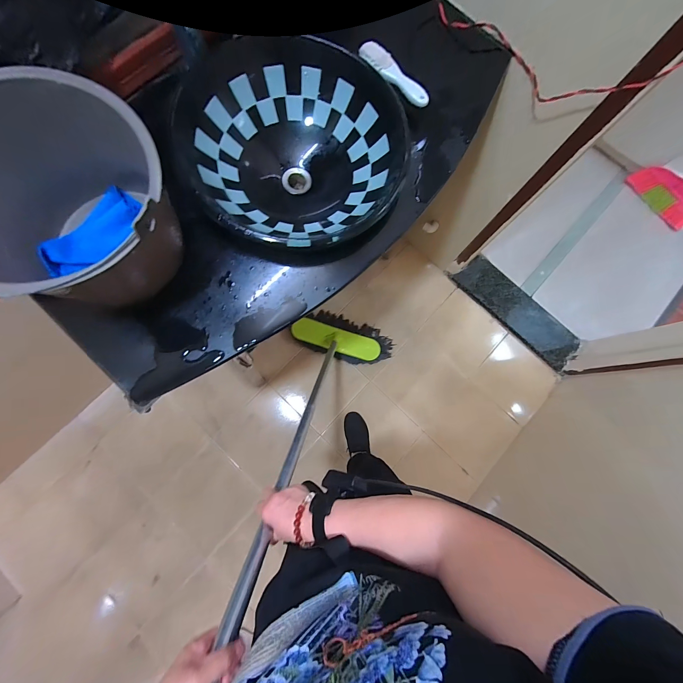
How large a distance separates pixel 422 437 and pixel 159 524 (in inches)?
40.58

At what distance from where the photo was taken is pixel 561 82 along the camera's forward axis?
580mm

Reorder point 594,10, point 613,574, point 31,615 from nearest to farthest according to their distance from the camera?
point 594,10 → point 613,574 → point 31,615

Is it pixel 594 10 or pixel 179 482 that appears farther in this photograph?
pixel 179 482

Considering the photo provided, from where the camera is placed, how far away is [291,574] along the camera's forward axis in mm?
381

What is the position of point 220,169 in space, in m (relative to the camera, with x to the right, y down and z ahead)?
(-0.231, -0.328, 0.576)

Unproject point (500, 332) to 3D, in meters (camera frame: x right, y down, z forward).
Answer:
(0.682, -0.040, 1.297)

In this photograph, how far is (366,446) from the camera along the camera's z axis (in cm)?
119.1

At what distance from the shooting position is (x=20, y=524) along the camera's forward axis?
44.37 inches

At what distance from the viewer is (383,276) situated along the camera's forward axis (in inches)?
53.18

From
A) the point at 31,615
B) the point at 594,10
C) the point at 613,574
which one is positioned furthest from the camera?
the point at 31,615

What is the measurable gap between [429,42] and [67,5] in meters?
0.634

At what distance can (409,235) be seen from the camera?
123.2 cm

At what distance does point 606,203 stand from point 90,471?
2506mm

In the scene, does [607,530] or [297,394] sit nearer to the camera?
[607,530]

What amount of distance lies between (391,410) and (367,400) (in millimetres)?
101

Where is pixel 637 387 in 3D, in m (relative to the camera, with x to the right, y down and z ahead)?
(0.933, 0.146, 0.952)

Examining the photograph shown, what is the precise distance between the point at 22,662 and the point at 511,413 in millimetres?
1975

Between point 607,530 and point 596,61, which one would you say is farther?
point 607,530

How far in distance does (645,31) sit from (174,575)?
1814 mm

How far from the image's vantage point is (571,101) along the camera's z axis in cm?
61.0

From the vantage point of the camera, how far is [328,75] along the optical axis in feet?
1.904

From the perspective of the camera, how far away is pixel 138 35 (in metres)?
0.504
